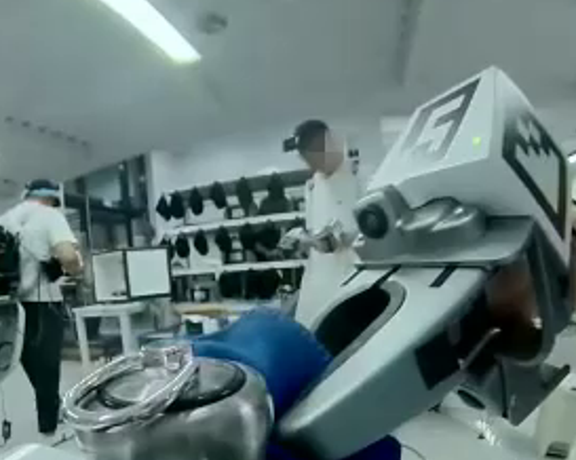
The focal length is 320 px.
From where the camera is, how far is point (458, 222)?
0.135m

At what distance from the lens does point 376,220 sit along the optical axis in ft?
0.562

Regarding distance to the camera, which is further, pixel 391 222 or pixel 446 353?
pixel 391 222

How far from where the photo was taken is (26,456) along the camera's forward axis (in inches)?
7.12

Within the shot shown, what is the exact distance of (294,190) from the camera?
3.144 meters

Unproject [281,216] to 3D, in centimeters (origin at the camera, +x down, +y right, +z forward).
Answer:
(-12.6, -5.5, 303.4)

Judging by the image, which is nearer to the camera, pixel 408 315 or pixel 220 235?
pixel 408 315

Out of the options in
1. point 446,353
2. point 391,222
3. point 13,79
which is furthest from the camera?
point 13,79

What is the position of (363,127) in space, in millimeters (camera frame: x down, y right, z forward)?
(-1123, 834, 3741)

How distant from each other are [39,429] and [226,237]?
2.311 m

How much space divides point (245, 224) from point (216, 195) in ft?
1.310

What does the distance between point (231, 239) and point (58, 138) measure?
268.4cm

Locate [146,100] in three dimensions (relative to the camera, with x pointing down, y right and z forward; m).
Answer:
(-1.471, -1.406, 3.314)

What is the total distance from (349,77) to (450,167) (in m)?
3.791

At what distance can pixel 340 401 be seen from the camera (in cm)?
9.6

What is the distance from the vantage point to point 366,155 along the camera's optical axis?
371.0cm

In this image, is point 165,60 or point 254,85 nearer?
point 165,60

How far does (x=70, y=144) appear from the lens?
3.750m

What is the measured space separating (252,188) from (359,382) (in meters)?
3.053

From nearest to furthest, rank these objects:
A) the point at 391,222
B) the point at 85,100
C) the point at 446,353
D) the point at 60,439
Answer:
the point at 446,353
the point at 391,222
the point at 60,439
the point at 85,100

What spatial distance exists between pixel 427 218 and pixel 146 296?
2.741 metres

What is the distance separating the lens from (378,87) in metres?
3.686

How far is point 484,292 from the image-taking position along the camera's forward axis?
0.409 feet
